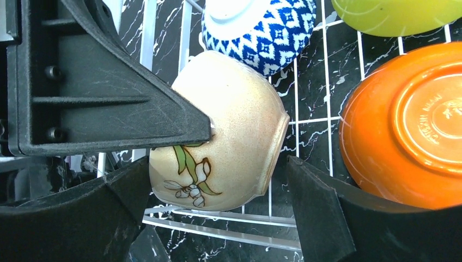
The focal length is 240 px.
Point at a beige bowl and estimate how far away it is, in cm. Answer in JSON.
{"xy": [211, 176], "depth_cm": 12.7}
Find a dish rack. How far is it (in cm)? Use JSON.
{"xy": [270, 220], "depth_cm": 24.8}
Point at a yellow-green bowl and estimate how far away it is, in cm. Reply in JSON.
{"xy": [389, 18], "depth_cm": 16.2}
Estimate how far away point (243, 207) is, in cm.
26.9
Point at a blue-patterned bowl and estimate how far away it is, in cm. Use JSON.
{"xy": [257, 30], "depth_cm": 19.2}
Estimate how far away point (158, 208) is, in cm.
33.0
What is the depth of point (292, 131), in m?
0.253
